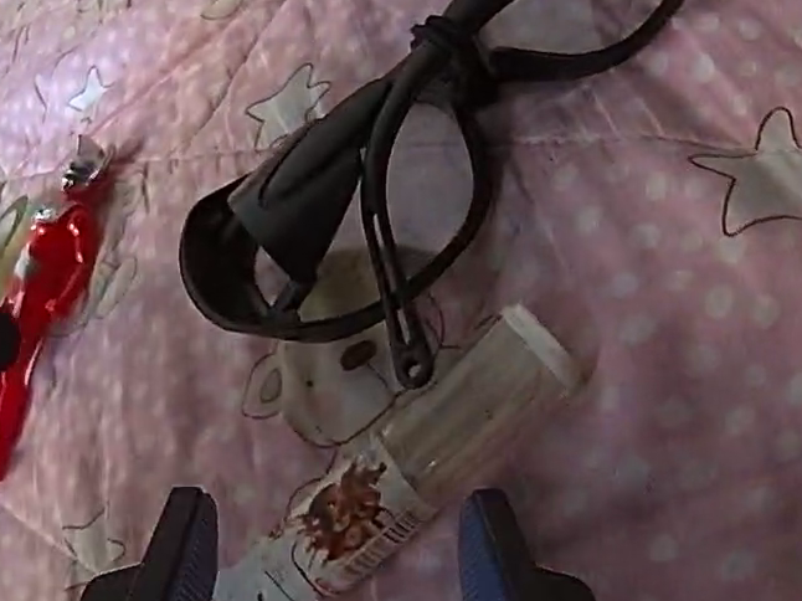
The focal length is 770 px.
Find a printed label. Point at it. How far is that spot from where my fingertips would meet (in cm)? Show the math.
Where the fingertips would meet: at (335, 523), depth: about 12.9 cm
Printed label: at (339, 519), depth: about 13.2 cm
Forward = object depth - fingertip depth = 13.2 - 12.9 = 0.3 cm
Right of the fingertips: about 0.1 cm
Down from the fingertips: about 0.0 cm
Straight-line distance = sqrt(forward^2 + right^2 + down^2) = sqrt(0.3^2 + 0.1^2 + 0.0^2) = 0.3 cm
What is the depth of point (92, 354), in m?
0.219
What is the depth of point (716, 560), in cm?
9.8
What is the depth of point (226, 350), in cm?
18.2
